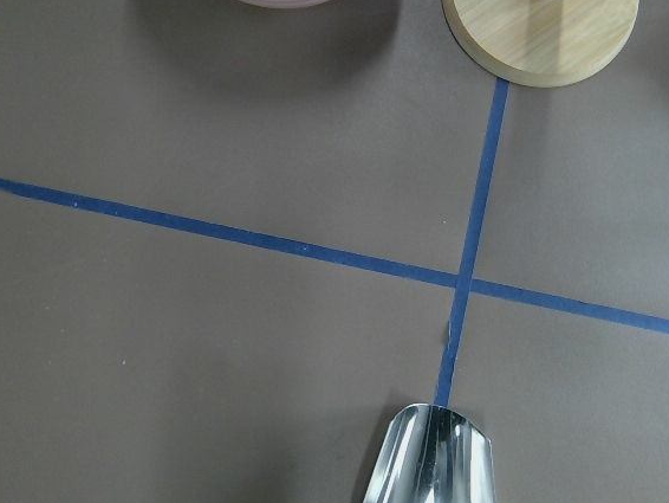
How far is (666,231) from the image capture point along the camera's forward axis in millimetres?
405

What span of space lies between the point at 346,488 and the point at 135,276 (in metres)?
0.213

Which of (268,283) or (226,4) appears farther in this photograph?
(226,4)

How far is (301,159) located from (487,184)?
0.140 m

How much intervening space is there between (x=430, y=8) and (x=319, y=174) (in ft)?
0.514

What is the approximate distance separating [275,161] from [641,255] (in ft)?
0.920

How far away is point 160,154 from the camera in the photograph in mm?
407

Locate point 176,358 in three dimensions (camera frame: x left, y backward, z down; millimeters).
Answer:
(112, -390, 76)

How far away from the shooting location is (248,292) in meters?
0.396

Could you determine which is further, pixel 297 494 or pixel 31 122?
pixel 31 122

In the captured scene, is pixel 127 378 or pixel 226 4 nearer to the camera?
pixel 127 378

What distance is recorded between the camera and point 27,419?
15.10 inches

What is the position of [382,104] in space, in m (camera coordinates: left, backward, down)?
(-0.036, -0.414, -0.111)

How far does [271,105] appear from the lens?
0.413 m

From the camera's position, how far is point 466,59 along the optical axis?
1.376ft

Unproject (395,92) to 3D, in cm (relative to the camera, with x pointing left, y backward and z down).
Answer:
(-4.6, -41.5, -12.0)

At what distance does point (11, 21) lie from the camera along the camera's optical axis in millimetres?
419

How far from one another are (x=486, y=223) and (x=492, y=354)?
0.096m

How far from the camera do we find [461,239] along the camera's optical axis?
0.402 meters

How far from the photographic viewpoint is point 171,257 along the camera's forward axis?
0.398 meters

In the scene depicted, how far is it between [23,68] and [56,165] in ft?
0.262
